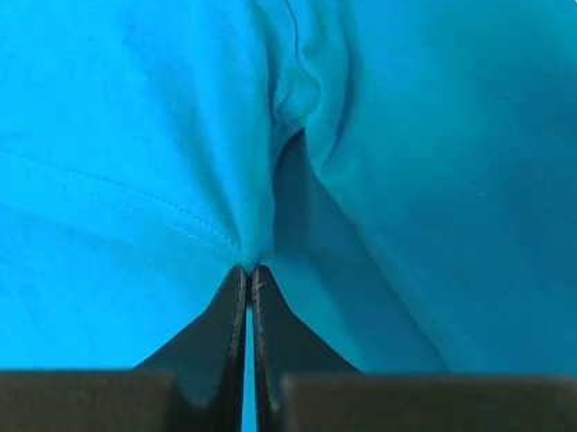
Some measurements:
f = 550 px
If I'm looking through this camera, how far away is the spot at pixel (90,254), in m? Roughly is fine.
0.22 m

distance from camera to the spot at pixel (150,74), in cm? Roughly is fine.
16 cm

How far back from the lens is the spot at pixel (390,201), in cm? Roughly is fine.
15 cm

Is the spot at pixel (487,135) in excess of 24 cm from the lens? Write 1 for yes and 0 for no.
0

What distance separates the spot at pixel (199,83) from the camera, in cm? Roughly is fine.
16 cm

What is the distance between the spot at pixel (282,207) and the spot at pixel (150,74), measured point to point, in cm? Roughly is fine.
6 cm

